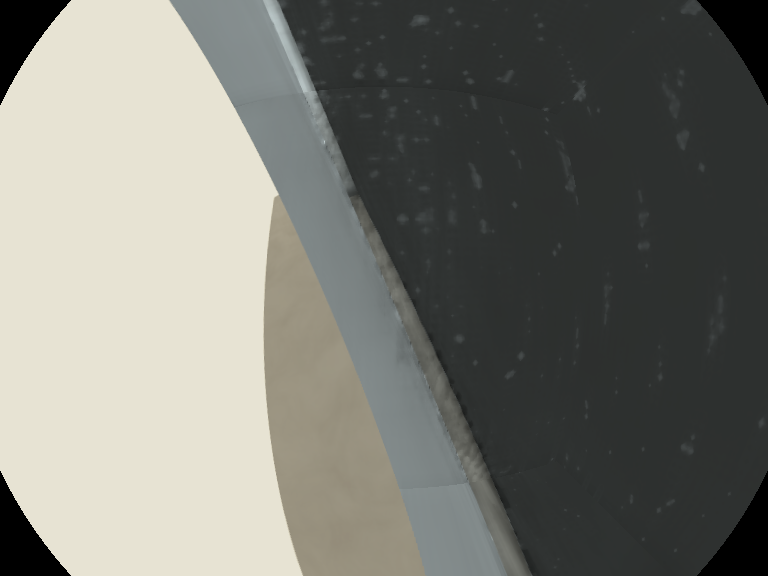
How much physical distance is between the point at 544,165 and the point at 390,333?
0.110 meters

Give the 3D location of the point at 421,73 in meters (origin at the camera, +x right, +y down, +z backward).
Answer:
(0.031, -0.177, -0.158)

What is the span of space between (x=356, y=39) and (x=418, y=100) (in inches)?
7.28

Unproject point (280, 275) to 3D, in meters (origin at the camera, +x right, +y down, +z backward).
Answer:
(-0.870, -0.105, -2.035)

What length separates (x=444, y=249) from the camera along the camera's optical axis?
0.355m

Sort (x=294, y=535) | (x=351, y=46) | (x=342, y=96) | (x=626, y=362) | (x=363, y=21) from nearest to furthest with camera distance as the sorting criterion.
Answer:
(x=626, y=362) → (x=363, y=21) → (x=351, y=46) → (x=342, y=96) → (x=294, y=535)

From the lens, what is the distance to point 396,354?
65 millimetres

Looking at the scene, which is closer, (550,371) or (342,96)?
(550,371)

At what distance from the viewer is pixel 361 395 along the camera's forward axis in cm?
124.7

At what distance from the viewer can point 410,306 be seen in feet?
4.937

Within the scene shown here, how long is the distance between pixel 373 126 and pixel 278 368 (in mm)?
1486

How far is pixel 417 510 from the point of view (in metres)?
0.015

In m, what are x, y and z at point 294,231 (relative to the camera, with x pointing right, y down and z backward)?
(-0.890, -0.562, -2.403)

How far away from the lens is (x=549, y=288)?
5.54 inches

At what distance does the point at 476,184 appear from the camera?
18.0 cm

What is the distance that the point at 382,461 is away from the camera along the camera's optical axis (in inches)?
39.71

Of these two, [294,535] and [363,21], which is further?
[294,535]

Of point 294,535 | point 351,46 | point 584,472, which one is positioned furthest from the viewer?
point 294,535

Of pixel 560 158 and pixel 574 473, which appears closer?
pixel 560 158

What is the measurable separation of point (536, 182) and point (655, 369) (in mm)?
112

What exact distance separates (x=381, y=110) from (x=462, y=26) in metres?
0.269

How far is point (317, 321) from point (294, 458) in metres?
0.870

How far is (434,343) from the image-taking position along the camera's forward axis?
1.132 meters
